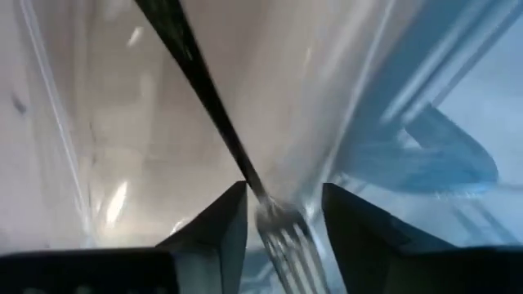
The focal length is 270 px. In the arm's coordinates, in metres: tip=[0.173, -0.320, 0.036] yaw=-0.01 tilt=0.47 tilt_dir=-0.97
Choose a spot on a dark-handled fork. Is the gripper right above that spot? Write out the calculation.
Dark-handled fork: pixel (233, 151)
Spot straight below the gripper: (265, 132)
Offset right in the image ≈ -0.018 m
Offset up in the image ≈ -0.010 m
Image right, in the arm's axes = (cos(yaw), sin(yaw)) = (cos(-0.01), sin(-0.01)) = (1.000, -0.010)
Image up, in the arm's axes = (-sin(yaw), cos(yaw)) = (0.010, 1.000)
Move = offset right × image right + offset up × image up = -0.018 × (1.000, -0.010) + (-0.010) × (0.010, 1.000) = (-0.018, -0.010) m
New position = tip + move = (0.173, -0.320) + (-0.018, -0.010) = (0.155, -0.330) m
Length of the move = √((-0.018)² + (-0.010)²) = 0.021 m
Lined up (within 0.02 m)? 0.021 ≥ 0.02, so no
